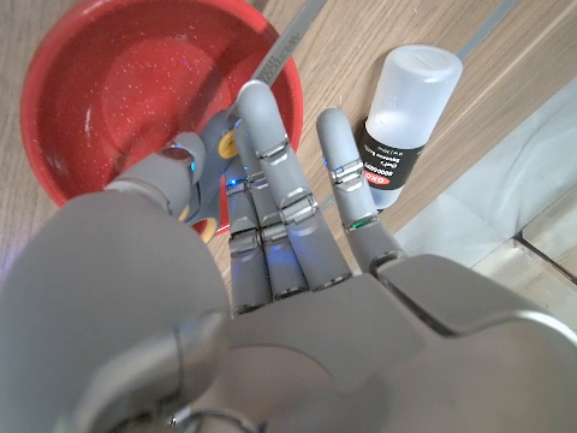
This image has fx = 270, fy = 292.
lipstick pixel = not in this picture
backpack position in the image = not in frame
camera range to the bowl near <88, 83> = 0.14 m
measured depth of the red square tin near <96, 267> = no red square tin in this image
distance from camera to point <509, 259> = 0.48 m
